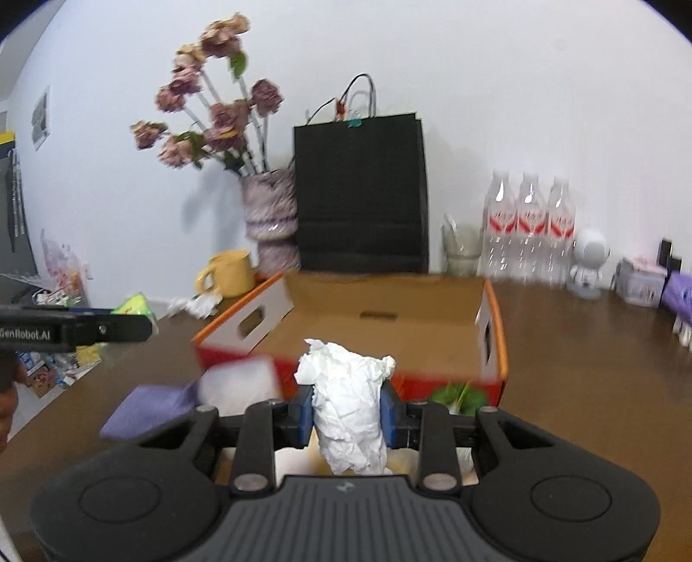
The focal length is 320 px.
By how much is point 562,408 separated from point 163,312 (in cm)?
126.4

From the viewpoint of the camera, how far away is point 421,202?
1.731 feet

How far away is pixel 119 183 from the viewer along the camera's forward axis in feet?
3.059

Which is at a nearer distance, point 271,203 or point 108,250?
point 271,203

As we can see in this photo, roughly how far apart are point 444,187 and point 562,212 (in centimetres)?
25.0

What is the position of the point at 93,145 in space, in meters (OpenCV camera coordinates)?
(-1.074, -0.707, 0.904)

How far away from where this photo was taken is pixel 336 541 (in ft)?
0.135

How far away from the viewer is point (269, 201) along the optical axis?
631 mm

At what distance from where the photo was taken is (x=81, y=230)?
1155mm

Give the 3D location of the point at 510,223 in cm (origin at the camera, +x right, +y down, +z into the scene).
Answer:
(31.3, -16.9, 54.2)

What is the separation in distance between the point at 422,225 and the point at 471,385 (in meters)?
0.372

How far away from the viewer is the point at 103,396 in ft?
1.184

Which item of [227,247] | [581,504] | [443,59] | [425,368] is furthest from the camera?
[227,247]

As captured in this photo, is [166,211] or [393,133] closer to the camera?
[393,133]

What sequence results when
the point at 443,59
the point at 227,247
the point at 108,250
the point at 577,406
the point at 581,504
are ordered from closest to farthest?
the point at 581,504
the point at 577,406
the point at 443,59
the point at 227,247
the point at 108,250

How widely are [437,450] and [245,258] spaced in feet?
2.087

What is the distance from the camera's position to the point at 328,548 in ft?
0.130

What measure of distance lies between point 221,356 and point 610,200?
2.499 feet

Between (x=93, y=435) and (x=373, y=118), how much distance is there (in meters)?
0.658

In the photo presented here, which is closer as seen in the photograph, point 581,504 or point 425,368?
point 581,504

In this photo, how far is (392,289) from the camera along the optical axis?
0.482 m

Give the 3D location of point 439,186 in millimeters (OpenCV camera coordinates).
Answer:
(193, -260, 615)

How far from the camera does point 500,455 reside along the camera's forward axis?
63 mm
